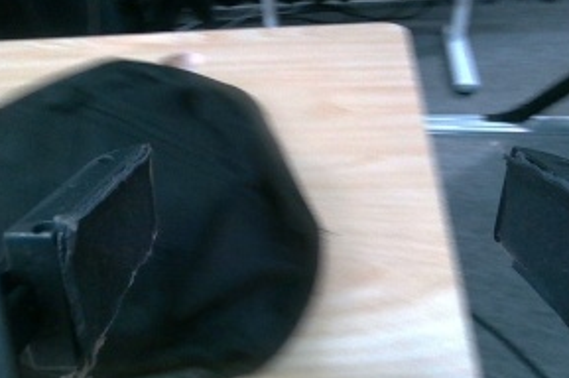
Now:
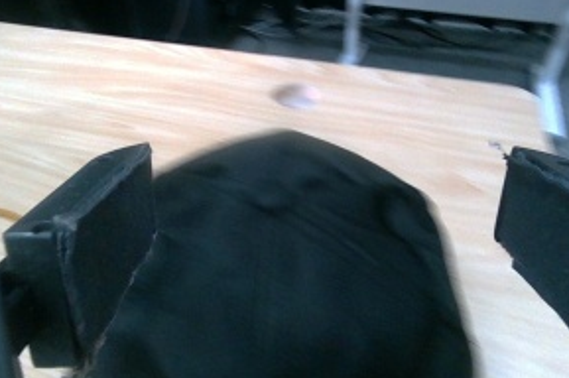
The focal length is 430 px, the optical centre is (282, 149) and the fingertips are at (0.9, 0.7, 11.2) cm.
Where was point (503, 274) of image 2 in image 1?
[363, 174]
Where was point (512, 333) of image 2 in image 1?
[368, 218]
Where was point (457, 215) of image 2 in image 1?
[326, 134]
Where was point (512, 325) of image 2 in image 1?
[369, 212]
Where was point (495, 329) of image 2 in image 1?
[350, 218]
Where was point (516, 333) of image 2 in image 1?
[372, 217]
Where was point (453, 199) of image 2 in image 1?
[324, 122]
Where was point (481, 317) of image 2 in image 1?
[339, 211]
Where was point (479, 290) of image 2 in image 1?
[340, 190]
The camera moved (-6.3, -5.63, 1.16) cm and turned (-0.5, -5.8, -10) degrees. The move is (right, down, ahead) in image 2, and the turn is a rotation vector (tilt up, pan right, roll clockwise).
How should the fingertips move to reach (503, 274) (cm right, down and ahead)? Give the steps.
Match in image 1: (363, 174)
Lens distortion: small
Without the rotation = (363, 174) rotated by (0.5, 5.8, 10) degrees = (403, 189)
Disparity in x = 403 - 503 = -100 px
Pixels from centre = 403 - 282 = 121 px
Depth = (focal length * move right - pixels from centre * move ahead) / disparity = (430 * (-6.3) - 121 * 1.16) / (-100) = (-2709 - 140.36) / (-100) = -2849.36 / (-100) = 28.5 cm
Right of the camera = (x - centre x) * depth / focal length = (503 - 282) * 28.5 / 430 = 14.6 cm
Down from the camera = (y - centre y) * depth / focal length = (274 - 149) * 28.5 / 430 = 8.3 cm
Offset = (right, down, depth) - fingertips = (14.6, 8.3, 28.5) - (0.9, 0.7, 11.2) = (13.7, 7.6, 17.3) cm
Between the fingers? no
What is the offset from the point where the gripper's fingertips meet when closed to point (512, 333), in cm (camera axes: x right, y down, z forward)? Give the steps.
Match in image 1: (368, 218)
Lens distortion: small
Without the rotation = (368, 218) rotated by (0.5, 5.8, 10) degrees = (401, 234)
Disparity in x = 401 - 512 = -111 px
Pixels from centre = 401 - 282 = 119 px
Depth = (focal length * move right - pixels from centre * move ahead) / disparity = (430 * (-6.3) - 119 * 1.16) / (-111) = (-2709 - 138.04) / (-111) = -2847.04 / (-111) = 25.6 cm
Right of the camera ≈ 13.8 cm
Down from the camera ≈ 11.2 cm
Offset = (right, down, depth) - fingertips = (13.8, 11.2, 25.6) - (0.9, 0.7, 11.2) = (12.9, 10.5, 14.4) cm
Between the fingers? no
